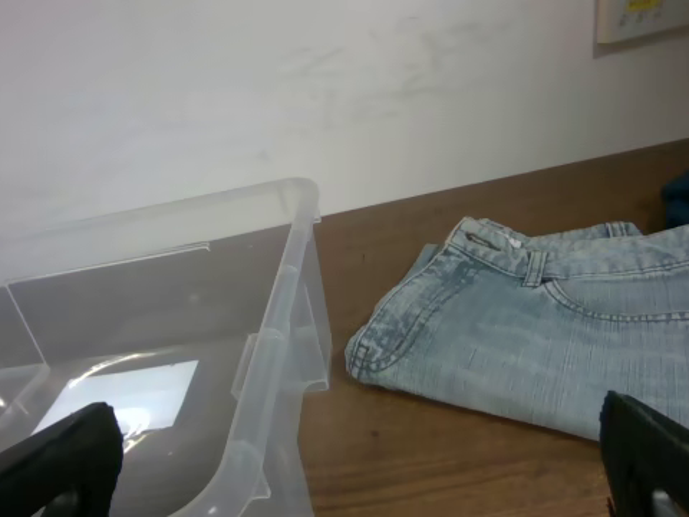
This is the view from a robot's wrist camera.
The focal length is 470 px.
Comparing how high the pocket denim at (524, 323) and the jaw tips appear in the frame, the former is higher.
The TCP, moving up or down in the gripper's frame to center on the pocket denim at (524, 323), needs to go 97 mm down.
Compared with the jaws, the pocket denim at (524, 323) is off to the right.
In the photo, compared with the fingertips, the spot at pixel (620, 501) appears lower.
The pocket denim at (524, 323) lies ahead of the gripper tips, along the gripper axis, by 191 mm.
